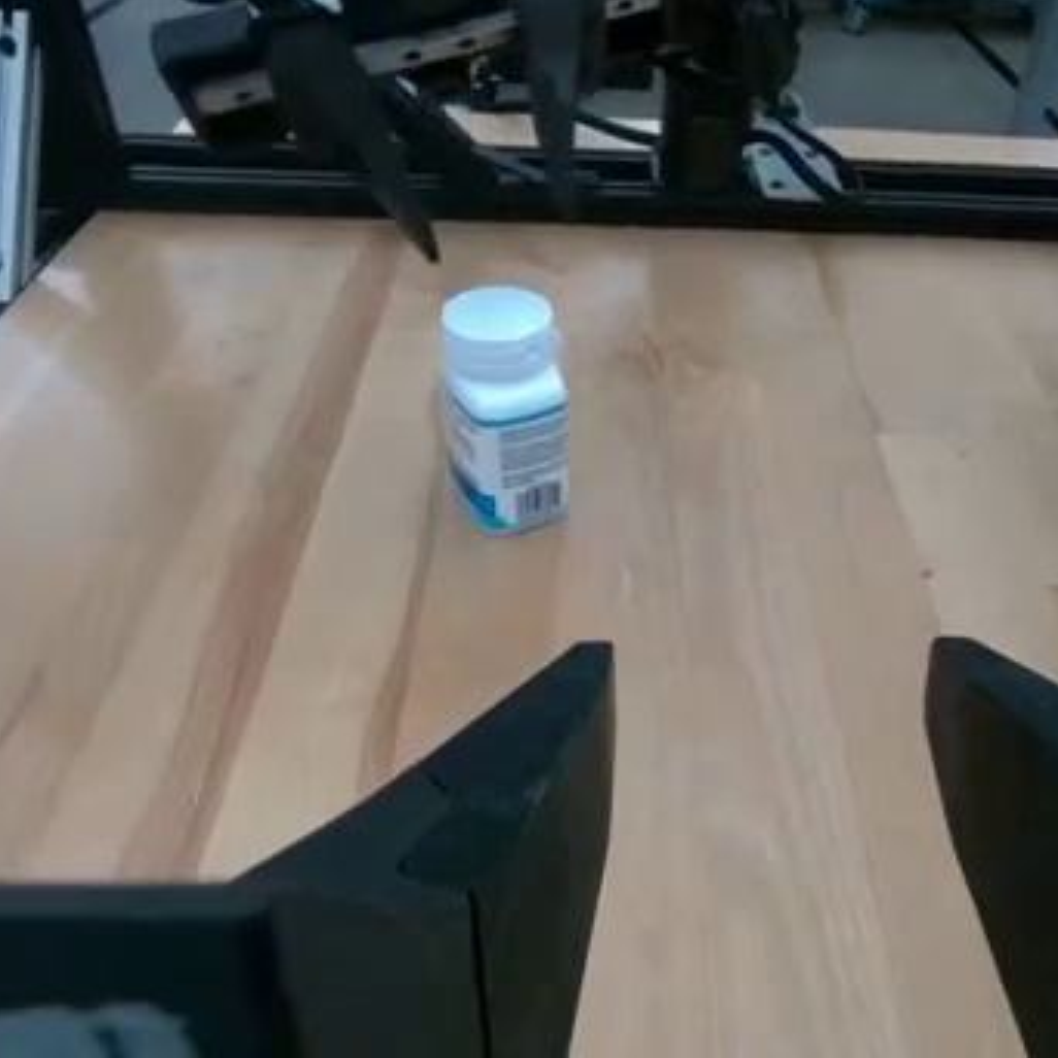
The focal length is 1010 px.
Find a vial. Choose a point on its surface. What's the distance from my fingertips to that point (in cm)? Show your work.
Where the fingertips would meet: at (771, 678), depth ≈ 10.9 cm
Vial: at (505, 406), depth ≈ 36.1 cm
Forward = object depth − fingertip depth = 36.1 − 10.9 = 25.2 cm
Right of the fingertips ≈ -7.1 cm
Down from the fingertips ≈ -5.5 cm
Distance = √(forward² + right² + down²) = √(25.2² + (-7.1)² + (-5.5)²) = 26.8 cm
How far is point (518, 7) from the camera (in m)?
0.355
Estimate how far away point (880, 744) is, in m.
0.322
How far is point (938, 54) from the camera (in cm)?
359.3
